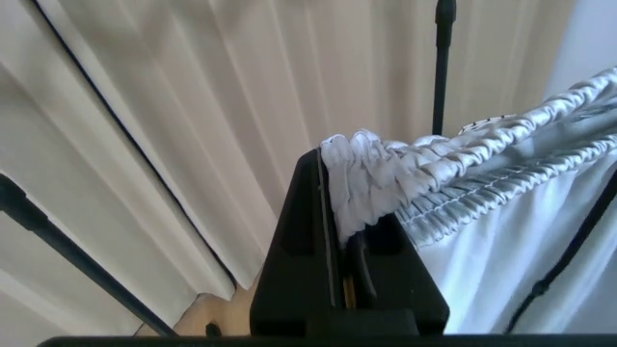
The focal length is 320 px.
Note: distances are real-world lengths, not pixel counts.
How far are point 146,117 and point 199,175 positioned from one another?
0.215m

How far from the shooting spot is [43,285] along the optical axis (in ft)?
2.638

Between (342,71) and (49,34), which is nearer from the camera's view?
(49,34)

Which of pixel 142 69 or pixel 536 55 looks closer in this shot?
pixel 142 69

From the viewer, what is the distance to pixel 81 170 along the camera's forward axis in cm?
72.7

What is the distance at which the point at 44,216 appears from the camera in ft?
1.431

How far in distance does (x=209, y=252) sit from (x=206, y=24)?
63.4cm

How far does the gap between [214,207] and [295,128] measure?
1.064 feet

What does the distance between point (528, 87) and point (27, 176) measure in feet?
5.043

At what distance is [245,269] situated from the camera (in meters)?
1.086

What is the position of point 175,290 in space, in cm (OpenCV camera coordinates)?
(-42.1, 39.0, 104.5)

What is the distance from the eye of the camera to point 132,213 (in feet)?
2.806

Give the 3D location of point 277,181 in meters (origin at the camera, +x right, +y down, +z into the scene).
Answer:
(-0.081, 0.028, 0.970)

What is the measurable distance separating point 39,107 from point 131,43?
9.00 inches

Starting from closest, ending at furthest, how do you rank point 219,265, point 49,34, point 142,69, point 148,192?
point 49,34 → point 142,69 → point 148,192 → point 219,265

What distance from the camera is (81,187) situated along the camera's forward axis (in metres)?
0.733

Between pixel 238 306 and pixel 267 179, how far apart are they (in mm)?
483

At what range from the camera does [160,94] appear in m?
0.697

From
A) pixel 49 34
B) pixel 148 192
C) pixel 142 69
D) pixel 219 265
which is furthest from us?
pixel 219 265

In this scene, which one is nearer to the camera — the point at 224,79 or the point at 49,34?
the point at 49,34

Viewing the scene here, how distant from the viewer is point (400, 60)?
0.864 metres

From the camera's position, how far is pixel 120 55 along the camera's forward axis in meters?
0.609

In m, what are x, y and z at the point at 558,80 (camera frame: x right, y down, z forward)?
(0.948, -0.341, 1.171)
